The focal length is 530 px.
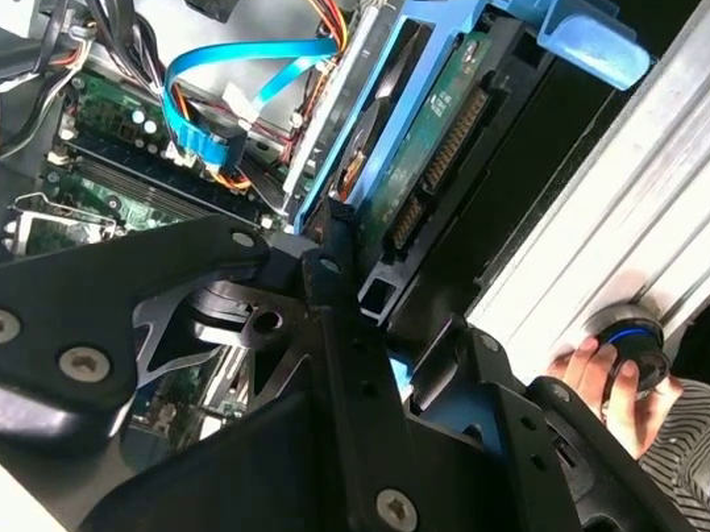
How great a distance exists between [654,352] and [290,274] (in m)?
0.421

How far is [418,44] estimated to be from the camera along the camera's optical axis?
0.545ft

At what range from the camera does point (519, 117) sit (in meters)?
0.113

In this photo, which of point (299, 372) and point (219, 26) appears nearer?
point (299, 372)

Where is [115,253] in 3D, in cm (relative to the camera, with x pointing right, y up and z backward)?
(-4.1, 0.2, -8.8)

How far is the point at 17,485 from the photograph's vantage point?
5.9 centimetres

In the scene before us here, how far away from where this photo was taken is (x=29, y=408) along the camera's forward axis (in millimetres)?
60

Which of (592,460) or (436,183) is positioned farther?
(436,183)

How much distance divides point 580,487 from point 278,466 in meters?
0.066

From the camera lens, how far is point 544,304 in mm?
465

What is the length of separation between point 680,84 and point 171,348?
1.366ft

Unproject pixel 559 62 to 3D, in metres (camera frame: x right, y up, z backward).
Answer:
(0.042, 0.042, -0.109)

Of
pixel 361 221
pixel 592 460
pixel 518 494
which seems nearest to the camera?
pixel 518 494

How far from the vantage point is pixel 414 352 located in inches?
5.23

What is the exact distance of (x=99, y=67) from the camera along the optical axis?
34.5 centimetres

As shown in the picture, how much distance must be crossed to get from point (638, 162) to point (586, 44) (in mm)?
352

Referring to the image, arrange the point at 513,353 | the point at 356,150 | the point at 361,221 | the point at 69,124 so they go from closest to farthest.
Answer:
the point at 361,221 < the point at 356,150 < the point at 69,124 < the point at 513,353

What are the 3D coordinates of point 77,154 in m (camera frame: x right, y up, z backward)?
(-0.190, 0.076, -0.354)

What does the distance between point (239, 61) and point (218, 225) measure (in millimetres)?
284

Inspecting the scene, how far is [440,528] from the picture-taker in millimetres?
70

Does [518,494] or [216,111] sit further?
[216,111]

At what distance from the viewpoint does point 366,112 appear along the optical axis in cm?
19.2

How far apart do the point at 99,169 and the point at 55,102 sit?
5.0cm
